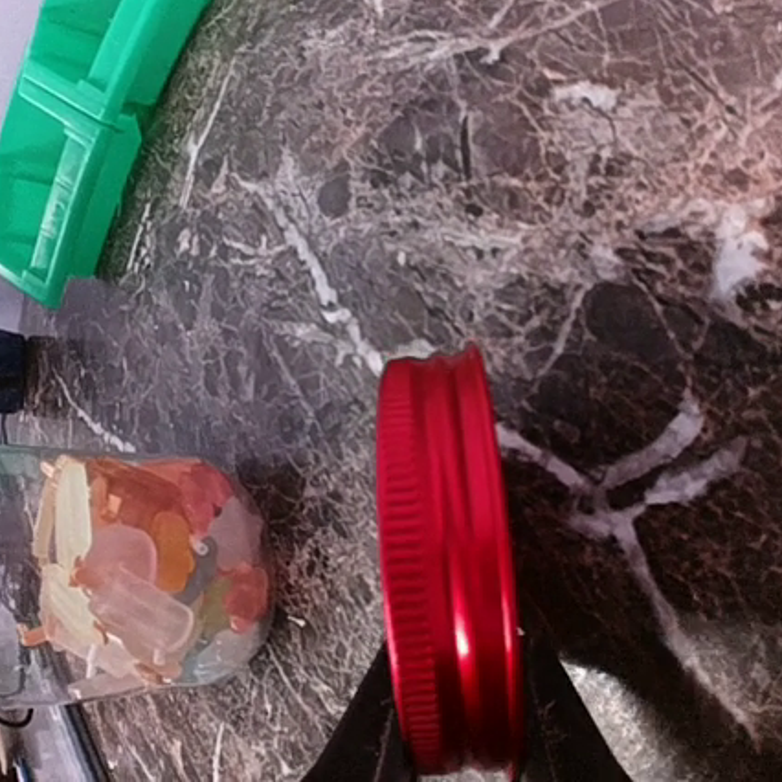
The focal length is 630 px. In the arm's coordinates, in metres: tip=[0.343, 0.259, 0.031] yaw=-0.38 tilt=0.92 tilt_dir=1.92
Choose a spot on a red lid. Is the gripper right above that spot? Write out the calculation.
Red lid: at (448, 579)
Going straight down, the gripper lands at: (538, 635)
Offset right in the image ≈ 0.015 m (measured parallel to the ground, though from here the point appears left of the landing spot)
Offset up in the image ≈ 0.019 m
Image right, in the arm's axes = (cos(yaw), sin(yaw)) = (cos(-0.38), sin(-0.38)) = (0.929, -0.371)
Image up, in the arm's axes = (-sin(yaw), cos(yaw)) = (0.371, 0.929)
Move = offset right × image right + offset up × image up = 0.015 × (0.929, -0.371) + 0.019 × (0.371, 0.929) = (0.021, 0.012) m
Target = tip + move = (0.343, 0.259) + (0.021, 0.012) = (0.364, 0.271) m
Length of the move = √(0.021² + 0.012²) = 0.024 m
Lined up (within 0.02 m)? 0.024 ≥ 0.02, so no
